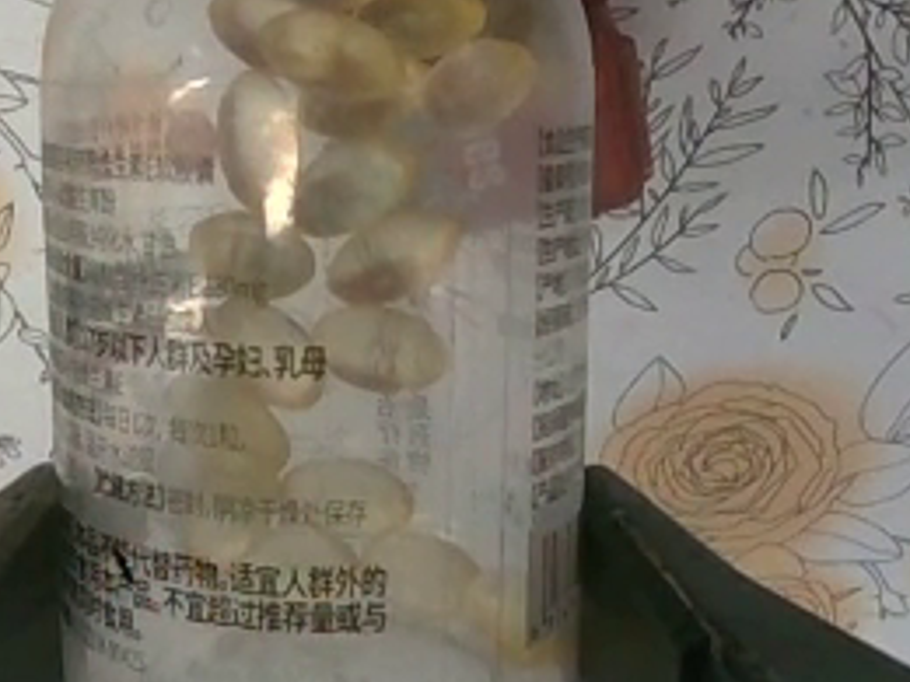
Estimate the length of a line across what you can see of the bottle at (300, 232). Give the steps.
Real size ≈ 4.6 cm
Opposite edges: (47, 232), (586, 232)
Size in pixels = 586 - 47 = 539 px
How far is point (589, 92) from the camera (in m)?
0.120
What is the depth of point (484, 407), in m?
0.113
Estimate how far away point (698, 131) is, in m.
0.199
